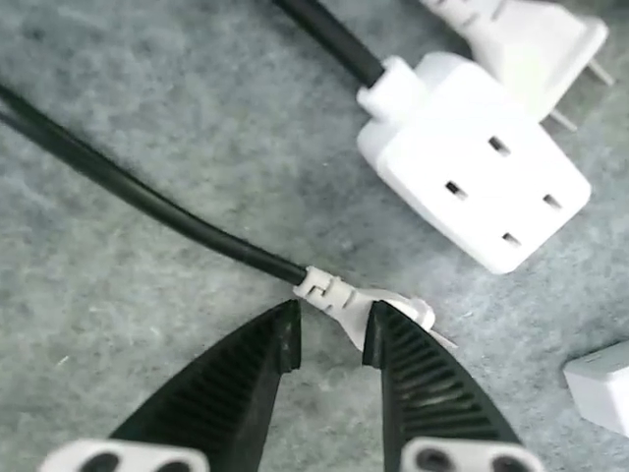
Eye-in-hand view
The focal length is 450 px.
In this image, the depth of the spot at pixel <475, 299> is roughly seventeen centimetres.
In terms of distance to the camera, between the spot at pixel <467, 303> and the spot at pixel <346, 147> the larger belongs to the spot at pixel <467, 303>.
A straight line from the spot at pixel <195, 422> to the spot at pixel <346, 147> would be eight centimetres long.
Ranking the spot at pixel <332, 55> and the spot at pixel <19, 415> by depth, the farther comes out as the spot at pixel <19, 415>.
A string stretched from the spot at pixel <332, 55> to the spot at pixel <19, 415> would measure fourteen centimetres.
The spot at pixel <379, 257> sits fifteen centimetres from the camera.
